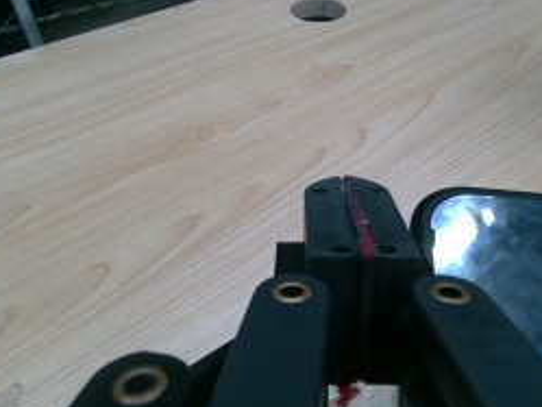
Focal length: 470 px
How far off is the point at (395, 140) from whoever took this picture? Reply in plain English.
Answer: The point at (395, 140) appears at a camera distance of 28.1 centimeters.
The point at (25, 38) to the point at (59, 205), how far? Reply in plain English.
Answer: The estimated distance from the point at (59, 205) to the point at (25, 38) is 149.2 centimeters.
How far from the camera would you say the point at (386, 262) is? Reply in plain English.
Answer: Along the camera's viewing axis, the point at (386, 262) is 7.9 centimeters out.
Tell me the distance from the camera to the point at (140, 229). Reply in plain English.
Answer: Measured from the camera, the point at (140, 229) is 24.0 centimeters away.
How far does the point at (25, 38) lie from the point of view of this shot? Reply in plain English.
Answer: The camera is separated from the point at (25, 38) by 149.2 centimeters.
The point at (345, 55) vs the point at (59, 205): how much deeper into the scene is the first? Reply in plain English.
Answer: From the viewpoint, the point at (345, 55) is farther than the point at (59, 205) by approximately 9.7 centimeters.
What's the distance to the point at (277, 336) from the camera position? Reply in plain English.
Answer: From the lens, the point at (277, 336) is about 6.2 centimeters away.
